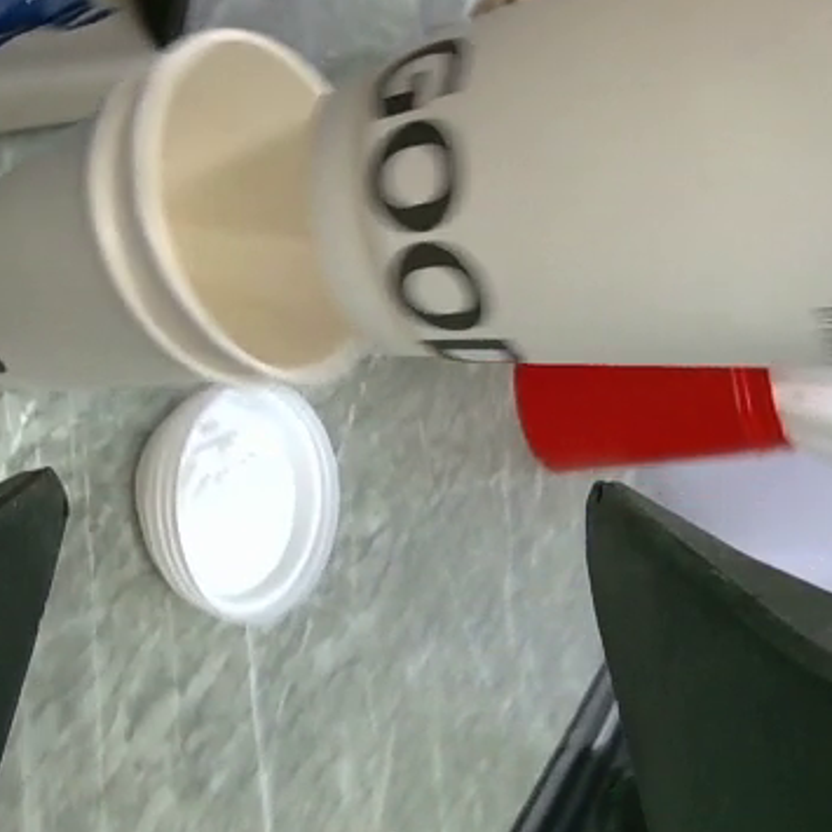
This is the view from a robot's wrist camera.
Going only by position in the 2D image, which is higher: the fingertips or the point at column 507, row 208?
The point at column 507, row 208.
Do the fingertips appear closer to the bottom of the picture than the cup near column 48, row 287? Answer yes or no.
Yes.
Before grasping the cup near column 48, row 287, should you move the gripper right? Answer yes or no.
No.
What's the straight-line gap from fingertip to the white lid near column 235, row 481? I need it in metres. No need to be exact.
0.22 m.
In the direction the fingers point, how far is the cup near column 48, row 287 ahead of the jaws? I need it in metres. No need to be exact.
0.08 m.
